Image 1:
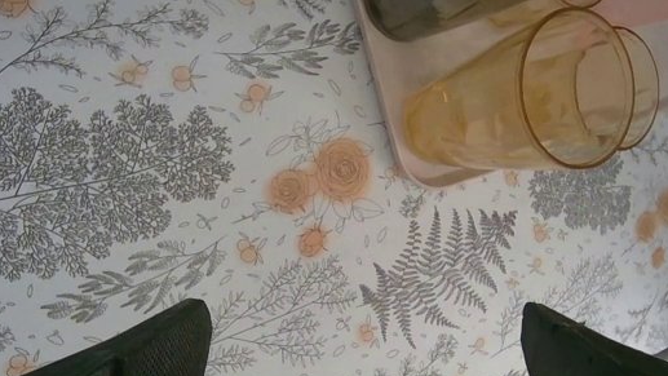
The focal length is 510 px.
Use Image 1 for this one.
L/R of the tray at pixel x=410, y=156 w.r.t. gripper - Right
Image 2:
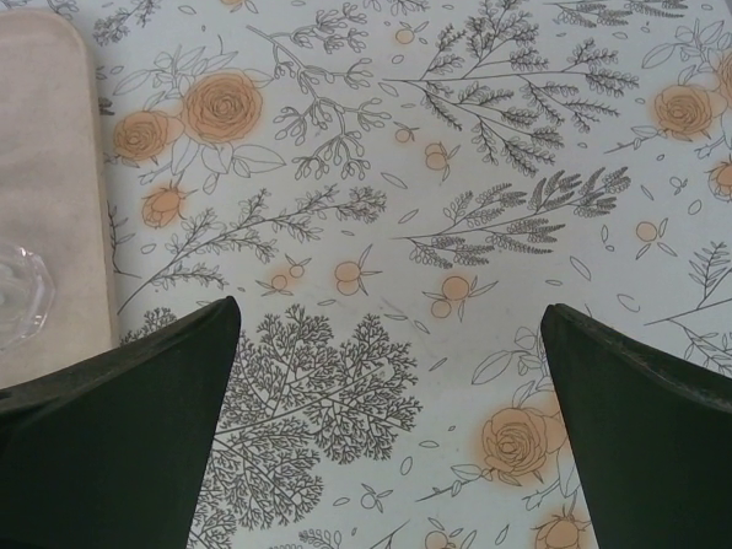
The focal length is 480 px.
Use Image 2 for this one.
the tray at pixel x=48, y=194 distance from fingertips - 18 cm
